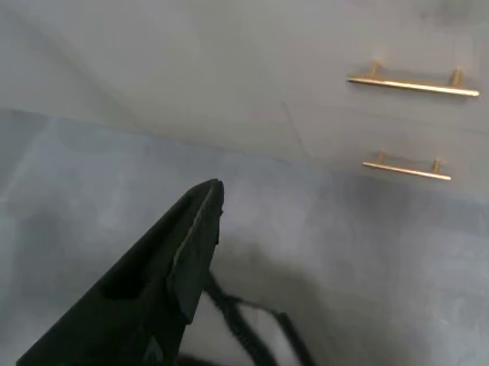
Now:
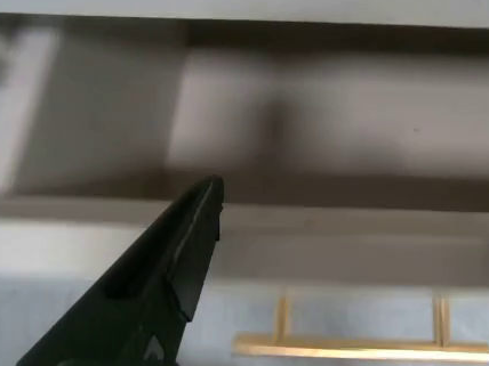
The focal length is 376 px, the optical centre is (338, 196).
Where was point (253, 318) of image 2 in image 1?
[324, 240]
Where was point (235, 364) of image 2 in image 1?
[305, 268]
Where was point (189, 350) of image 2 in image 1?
[274, 251]
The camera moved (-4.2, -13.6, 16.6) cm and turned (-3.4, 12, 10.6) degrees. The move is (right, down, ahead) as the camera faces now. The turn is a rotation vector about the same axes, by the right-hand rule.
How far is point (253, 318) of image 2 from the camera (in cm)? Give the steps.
Same point in image 1: (324, 240)
Lens distortion: small
Corrected for the turn = (324, 240) rotated by (3.4, -12, -10.6) degrees = (251, 228)
Disparity in y = 228 − 318 = -90 px
Pixels from centre = 228 − 196 = 32 px
Depth = (focal length × move down − pixels from centre × move ahead) ÷ disparity = (376 × (-13.6) − 32 × 16.6) ÷ (-90) = (-5113.6 − 531.2) ÷ (-90) = -5644.8 ÷ (-90) = 62.7 cm
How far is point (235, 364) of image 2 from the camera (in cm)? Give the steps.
Same point in image 1: (305, 268)
Lens distortion: small
Corrected for the turn = (305, 268) rotated by (3.4, -12, -10.6) degrees = (237, 260)
Disparity in y = 260 − 364 = -104 px
Pixels from centre = 260 − 196 = 64 px
Depth = (focal length × move down − pixels from centre × move ahead) ÷ disparity = (376 × (-13.6) − 64 × 16.6) ÷ (-104) = (-5113.6 − 1062.4) ÷ (-104) = -6176 ÷ (-104) = 59.4 cm
